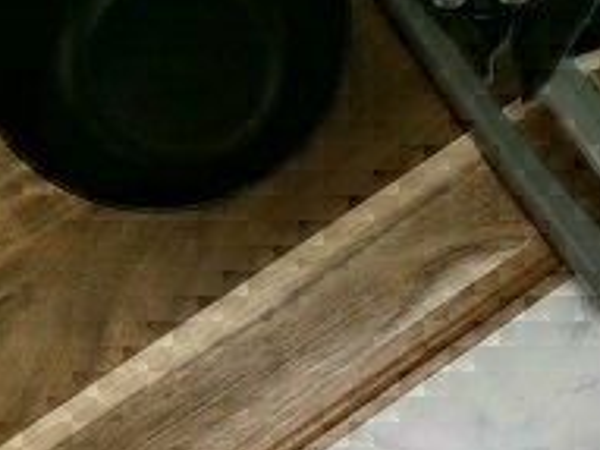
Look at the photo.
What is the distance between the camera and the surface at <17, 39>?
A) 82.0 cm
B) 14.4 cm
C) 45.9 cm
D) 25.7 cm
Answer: C) 45.9 cm
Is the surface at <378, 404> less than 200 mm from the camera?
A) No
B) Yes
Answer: A) No
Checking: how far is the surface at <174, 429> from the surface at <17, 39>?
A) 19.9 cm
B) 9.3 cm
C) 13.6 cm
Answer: A) 19.9 cm
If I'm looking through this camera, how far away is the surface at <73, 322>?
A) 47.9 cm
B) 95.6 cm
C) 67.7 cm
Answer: A) 47.9 cm
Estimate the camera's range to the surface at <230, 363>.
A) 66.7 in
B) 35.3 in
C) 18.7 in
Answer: C) 18.7 in
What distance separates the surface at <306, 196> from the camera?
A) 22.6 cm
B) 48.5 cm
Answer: B) 48.5 cm
